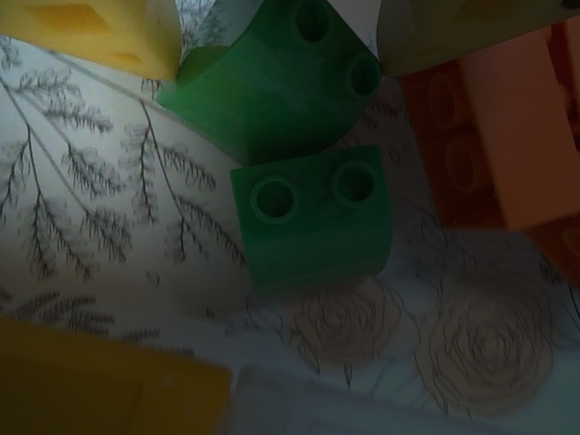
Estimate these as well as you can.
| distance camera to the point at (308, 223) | 8.4 centimetres. |
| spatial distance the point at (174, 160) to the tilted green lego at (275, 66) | 4.4 centimetres. |
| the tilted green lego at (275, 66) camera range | 8.0 centimetres. |
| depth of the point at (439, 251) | 11.7 centimetres. |
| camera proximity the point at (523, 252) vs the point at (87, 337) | The point at (87, 337). |
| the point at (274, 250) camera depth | 8.6 centimetres. |
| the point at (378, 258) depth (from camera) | 9.4 centimetres. |
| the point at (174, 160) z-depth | 11.1 centimetres. |
